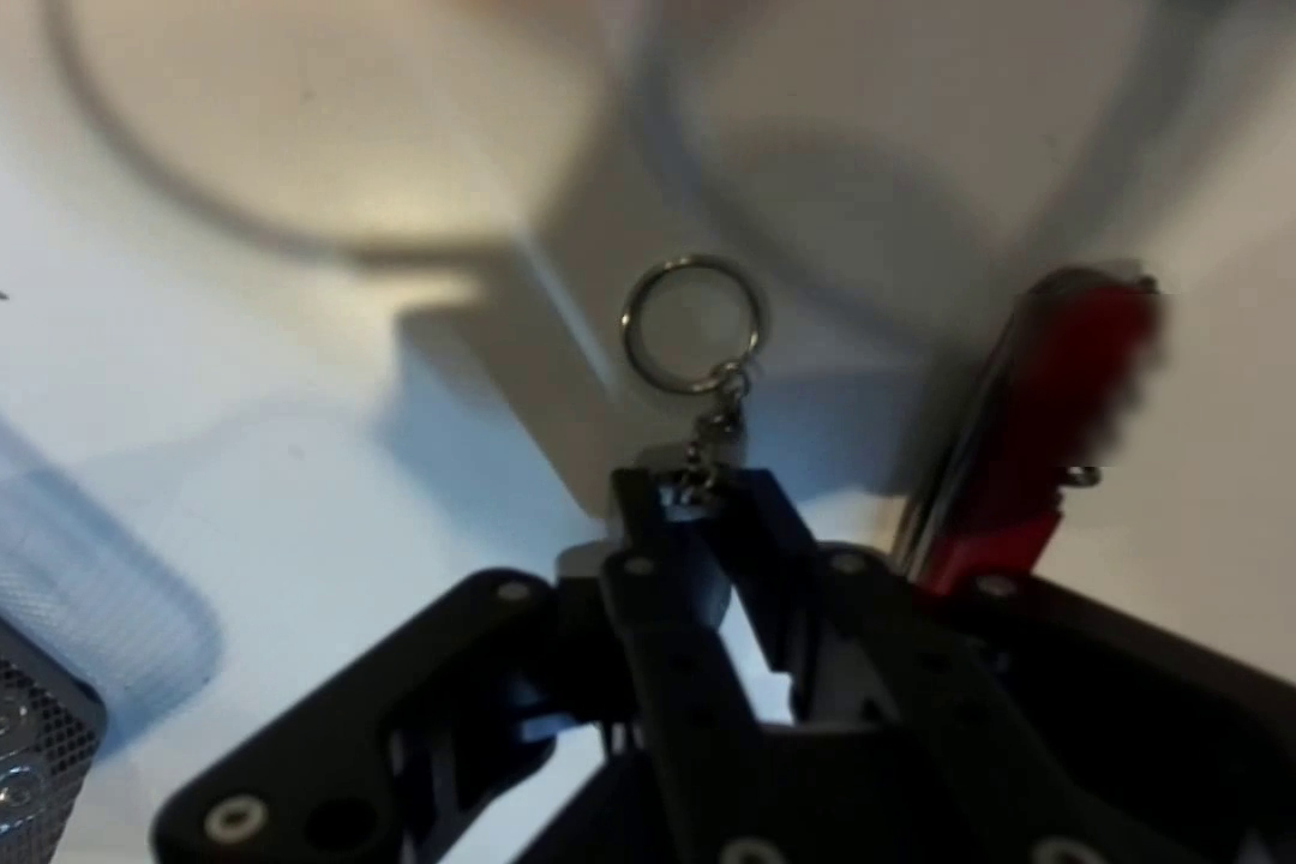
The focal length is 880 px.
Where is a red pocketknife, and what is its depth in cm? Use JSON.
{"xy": [1045, 415], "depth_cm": 16.0}
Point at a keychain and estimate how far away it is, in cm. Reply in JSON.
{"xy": [723, 406], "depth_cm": 16.7}
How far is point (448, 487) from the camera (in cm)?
17.5
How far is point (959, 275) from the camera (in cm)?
15.9
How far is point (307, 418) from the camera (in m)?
0.167
